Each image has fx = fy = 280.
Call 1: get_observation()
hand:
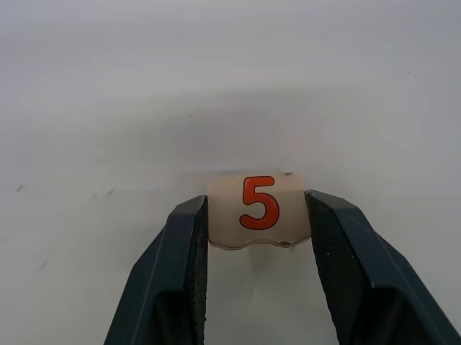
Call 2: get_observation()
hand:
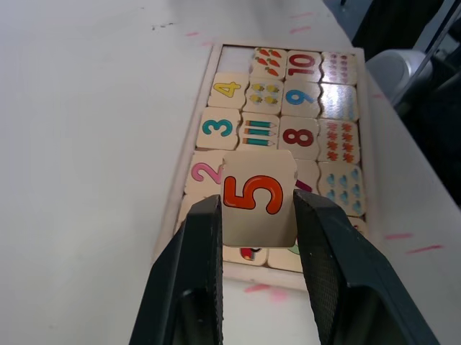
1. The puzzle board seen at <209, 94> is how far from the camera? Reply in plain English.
Approximately 24 centimeters.
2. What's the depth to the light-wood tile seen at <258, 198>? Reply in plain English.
Depth: 10 centimeters.
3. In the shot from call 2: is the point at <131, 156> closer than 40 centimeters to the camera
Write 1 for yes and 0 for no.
1
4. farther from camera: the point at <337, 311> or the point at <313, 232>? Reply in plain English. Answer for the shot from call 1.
The point at <313, 232> is more distant.
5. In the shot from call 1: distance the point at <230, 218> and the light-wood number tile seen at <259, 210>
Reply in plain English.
Just about 1 centimeter.
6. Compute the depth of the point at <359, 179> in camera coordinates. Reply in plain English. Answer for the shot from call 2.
Close to 19 centimeters.
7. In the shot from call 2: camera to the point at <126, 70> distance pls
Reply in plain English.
Its depth is about 26 centimeters.
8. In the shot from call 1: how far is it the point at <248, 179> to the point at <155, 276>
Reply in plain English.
Estimated: 5 centimeters.
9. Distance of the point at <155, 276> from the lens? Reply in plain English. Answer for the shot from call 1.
Roughly 6 centimeters.
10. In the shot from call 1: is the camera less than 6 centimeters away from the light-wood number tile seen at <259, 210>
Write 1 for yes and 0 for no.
0
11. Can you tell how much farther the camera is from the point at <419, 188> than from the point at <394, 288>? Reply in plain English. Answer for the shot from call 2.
Roughly 13 centimeters farther from the camera.
